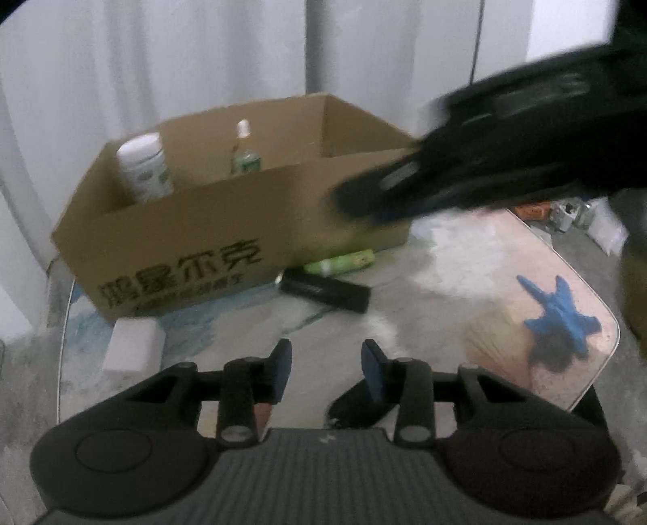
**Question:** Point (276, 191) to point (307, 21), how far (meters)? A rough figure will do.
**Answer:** ~0.95 m.

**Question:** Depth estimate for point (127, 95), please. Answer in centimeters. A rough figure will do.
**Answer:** ~70 cm.

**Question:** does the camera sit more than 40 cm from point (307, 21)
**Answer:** Yes.

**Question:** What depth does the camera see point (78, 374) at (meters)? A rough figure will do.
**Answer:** ~0.19 m.

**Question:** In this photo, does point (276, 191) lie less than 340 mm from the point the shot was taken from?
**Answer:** Yes.

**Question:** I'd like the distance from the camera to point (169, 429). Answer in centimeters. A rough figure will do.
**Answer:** ~6 cm.

